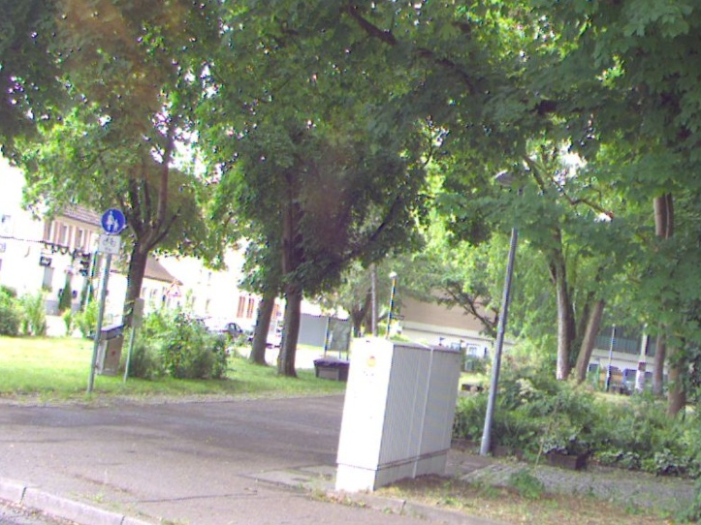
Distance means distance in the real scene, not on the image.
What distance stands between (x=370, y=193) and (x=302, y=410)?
8688 mm

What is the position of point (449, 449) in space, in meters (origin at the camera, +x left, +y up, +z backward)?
(-1.08, -1.96, -10.23)

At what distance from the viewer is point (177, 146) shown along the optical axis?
35.3 metres

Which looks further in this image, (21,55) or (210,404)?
(210,404)

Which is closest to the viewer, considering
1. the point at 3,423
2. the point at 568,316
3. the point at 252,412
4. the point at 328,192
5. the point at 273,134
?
the point at 3,423

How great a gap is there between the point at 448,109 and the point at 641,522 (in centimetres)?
439

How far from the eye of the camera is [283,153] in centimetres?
2173

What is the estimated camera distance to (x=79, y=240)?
65465 mm

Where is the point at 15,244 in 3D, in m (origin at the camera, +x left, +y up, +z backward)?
(20.15, 0.94, -60.52)

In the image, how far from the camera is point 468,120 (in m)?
10.9

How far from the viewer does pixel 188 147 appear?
102 ft

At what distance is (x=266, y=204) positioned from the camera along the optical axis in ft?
81.0

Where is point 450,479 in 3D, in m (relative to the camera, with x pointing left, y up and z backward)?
(-1.04, -2.17, -9.74)

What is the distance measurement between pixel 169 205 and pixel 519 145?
22.3 metres

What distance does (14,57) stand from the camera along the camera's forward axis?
14838 mm

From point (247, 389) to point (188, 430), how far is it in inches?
344

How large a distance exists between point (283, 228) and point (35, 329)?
10693mm

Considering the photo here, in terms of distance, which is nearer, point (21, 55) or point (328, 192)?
point (21, 55)

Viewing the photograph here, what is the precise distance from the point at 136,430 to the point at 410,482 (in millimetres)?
4316

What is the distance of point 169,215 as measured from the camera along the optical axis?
33.5m

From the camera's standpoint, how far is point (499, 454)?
14.2m

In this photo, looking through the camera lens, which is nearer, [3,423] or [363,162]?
[3,423]

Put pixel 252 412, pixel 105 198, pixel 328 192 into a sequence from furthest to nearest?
pixel 105 198 → pixel 328 192 → pixel 252 412
